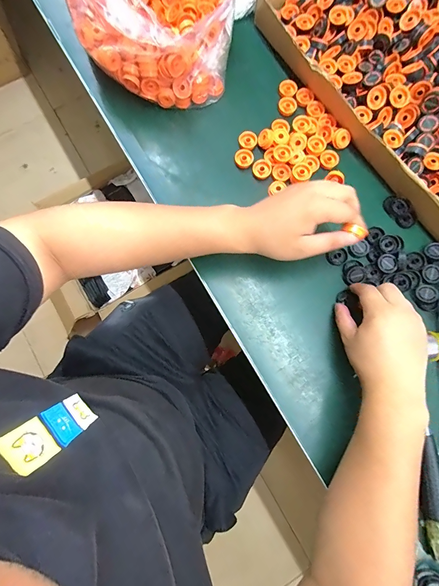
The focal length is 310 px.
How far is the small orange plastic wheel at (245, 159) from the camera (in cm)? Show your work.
Edges: (243, 148), (243, 169)
Actual size ≈ 2.9 cm
Size in the image = 169 - 148 = 21 px
Depth = focal length * actual size / size in the image = 310 * 2.9 / 21 = 42.8 cm
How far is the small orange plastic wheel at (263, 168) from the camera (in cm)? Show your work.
Edges: (261, 158), (261, 180)
Actual size ≈ 3.0 cm
Size in the image = 180 - 158 = 22 px
Depth = focal length * actual size / size in the image = 310 * 3.0 / 22 = 42.3 cm
